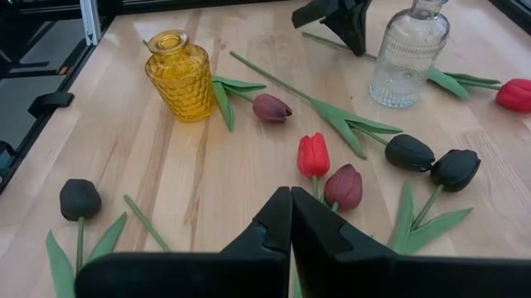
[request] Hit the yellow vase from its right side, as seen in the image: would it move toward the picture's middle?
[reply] no
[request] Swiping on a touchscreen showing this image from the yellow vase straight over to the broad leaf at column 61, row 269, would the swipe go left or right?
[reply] left
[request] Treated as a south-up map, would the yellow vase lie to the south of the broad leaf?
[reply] yes
